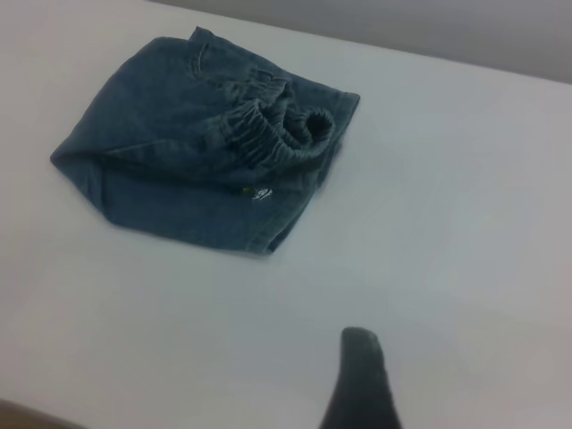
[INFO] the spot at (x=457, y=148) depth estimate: 0.62 m
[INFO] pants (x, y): (x=179, y=152)
